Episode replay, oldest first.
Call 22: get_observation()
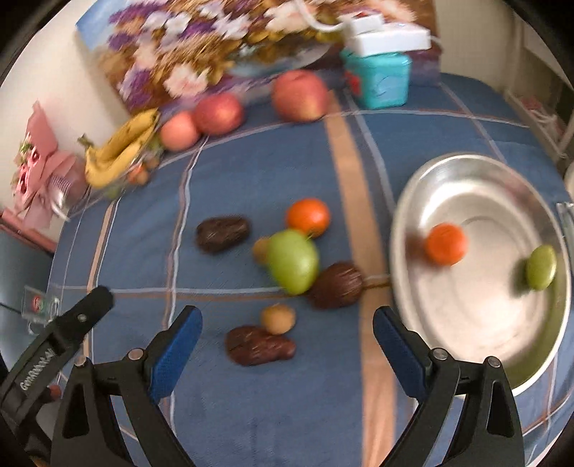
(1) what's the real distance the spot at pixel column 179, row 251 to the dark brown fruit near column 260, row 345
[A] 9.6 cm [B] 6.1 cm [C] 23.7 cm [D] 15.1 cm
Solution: D
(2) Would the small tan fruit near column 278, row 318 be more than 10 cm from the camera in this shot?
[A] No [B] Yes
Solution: B
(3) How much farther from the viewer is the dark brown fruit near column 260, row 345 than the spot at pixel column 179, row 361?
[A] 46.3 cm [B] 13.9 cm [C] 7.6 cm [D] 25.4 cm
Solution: C
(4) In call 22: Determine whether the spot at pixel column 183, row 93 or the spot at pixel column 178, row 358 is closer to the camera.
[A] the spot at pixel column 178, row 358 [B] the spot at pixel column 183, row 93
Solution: A
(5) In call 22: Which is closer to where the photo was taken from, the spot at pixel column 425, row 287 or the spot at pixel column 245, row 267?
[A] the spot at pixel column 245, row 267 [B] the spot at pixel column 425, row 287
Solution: B
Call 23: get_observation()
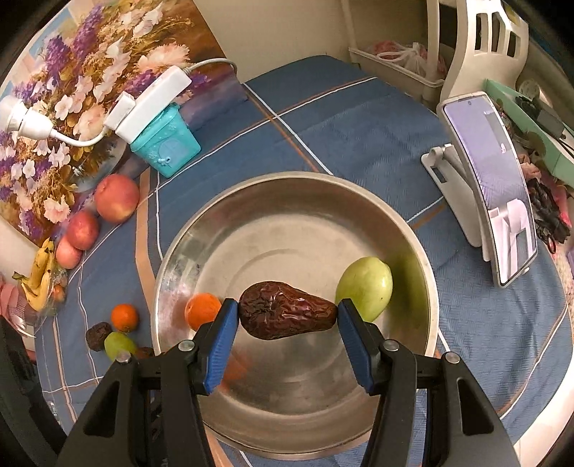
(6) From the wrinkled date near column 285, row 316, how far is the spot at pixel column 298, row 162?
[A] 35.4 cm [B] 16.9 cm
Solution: B
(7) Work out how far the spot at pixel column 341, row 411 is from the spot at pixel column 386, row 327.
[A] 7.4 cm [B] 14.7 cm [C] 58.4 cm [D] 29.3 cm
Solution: A
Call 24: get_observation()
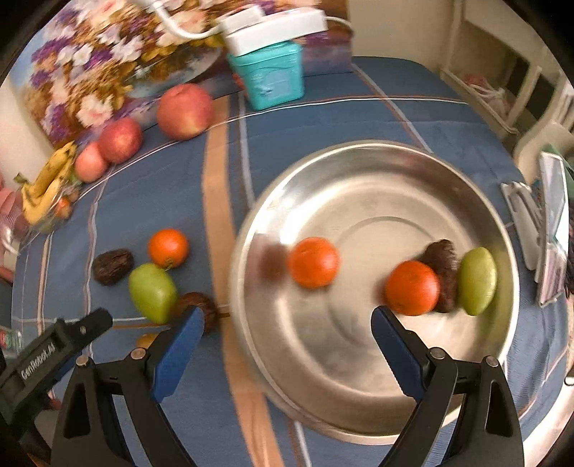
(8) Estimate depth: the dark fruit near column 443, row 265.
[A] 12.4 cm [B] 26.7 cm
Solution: A
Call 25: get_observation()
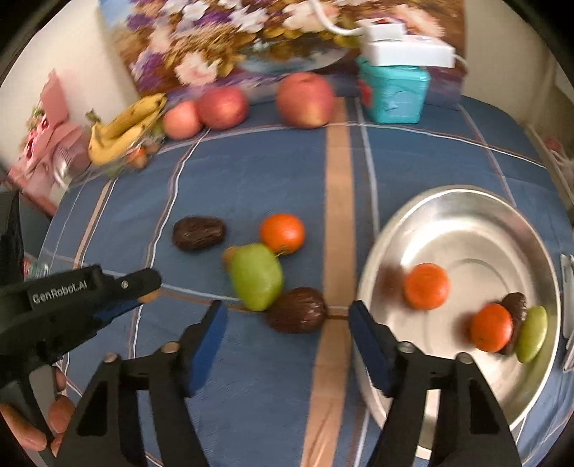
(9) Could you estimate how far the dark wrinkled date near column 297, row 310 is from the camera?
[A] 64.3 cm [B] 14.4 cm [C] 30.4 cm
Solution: B
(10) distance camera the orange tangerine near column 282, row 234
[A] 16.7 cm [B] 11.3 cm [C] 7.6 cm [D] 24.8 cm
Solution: A
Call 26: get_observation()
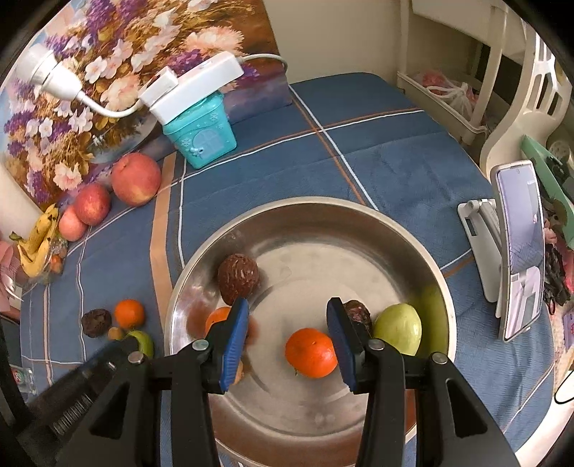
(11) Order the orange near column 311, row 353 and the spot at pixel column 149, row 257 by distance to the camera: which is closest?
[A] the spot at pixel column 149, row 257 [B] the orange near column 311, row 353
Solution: B
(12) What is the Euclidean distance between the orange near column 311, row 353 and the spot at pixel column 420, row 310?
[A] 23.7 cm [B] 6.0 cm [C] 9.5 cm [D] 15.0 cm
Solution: C
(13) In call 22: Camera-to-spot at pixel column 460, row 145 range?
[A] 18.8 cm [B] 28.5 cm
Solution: A
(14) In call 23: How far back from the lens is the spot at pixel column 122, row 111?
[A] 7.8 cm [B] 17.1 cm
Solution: B
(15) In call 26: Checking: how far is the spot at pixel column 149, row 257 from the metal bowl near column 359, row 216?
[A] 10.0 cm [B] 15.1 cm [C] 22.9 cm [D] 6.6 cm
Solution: C
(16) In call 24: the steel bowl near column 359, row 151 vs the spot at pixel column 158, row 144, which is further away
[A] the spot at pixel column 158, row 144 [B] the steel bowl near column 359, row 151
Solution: A
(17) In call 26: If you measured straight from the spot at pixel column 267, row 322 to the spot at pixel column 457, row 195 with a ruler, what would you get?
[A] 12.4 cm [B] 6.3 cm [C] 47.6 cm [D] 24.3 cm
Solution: D
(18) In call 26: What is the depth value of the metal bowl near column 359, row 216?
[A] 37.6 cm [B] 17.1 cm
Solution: B
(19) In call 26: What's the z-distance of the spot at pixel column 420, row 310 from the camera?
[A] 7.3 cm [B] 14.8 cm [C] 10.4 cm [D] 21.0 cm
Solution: B
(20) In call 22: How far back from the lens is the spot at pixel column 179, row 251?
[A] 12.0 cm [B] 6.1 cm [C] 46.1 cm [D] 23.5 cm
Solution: D
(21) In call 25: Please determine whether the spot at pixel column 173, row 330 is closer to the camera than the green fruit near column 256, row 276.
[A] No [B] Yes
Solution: A
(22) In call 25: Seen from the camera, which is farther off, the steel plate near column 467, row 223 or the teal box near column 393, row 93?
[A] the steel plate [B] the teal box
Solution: B
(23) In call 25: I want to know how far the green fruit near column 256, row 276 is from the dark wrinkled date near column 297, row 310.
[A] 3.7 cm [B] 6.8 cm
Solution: A
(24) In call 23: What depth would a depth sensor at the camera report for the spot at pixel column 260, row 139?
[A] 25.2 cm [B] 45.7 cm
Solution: A
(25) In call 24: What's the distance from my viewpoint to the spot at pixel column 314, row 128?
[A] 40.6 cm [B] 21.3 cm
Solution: B
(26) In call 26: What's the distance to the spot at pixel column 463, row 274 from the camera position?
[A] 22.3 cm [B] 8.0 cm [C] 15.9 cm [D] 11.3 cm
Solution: C
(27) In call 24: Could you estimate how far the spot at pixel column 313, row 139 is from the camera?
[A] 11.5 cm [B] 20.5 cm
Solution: B
